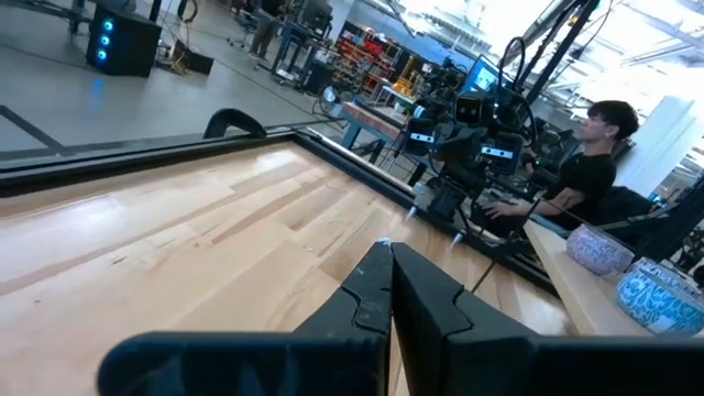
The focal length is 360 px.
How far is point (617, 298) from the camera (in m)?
0.337
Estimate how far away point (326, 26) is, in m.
4.544
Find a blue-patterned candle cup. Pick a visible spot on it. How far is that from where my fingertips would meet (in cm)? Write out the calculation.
Where the fingertips would meet: pixel (387, 263), depth ≈ 11.0 cm
Blue-patterned candle cup: pixel (668, 312), depth ≈ 30.0 cm
Forward = object depth - fingertip depth = 30.0 - 11.0 = 19.0 cm
Right of the fingertips ≈ 25.8 cm
Down from the fingertips ≈ 7.6 cm
Straight-line distance = √(forward² + right² + down²) = √(19.0² + 25.8² + 7.6²) = 32.9 cm
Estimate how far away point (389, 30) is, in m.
4.437
